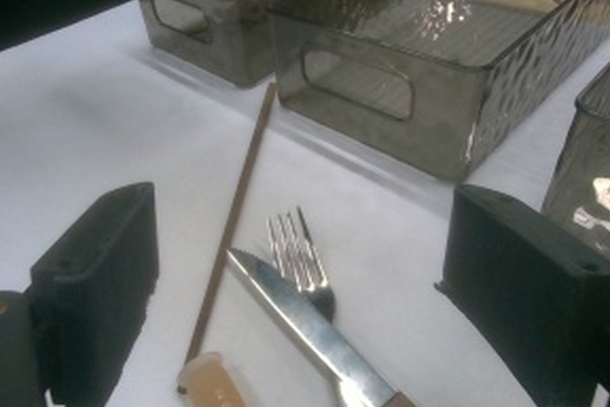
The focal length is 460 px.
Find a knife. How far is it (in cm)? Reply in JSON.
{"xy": [373, 395], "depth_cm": 18.1}
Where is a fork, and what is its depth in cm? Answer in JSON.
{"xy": [295, 257], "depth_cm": 24.5}
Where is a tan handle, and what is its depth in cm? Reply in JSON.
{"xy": [206, 380], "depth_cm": 18.5}
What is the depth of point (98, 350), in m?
0.068
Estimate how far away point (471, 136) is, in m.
0.244
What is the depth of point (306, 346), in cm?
20.5
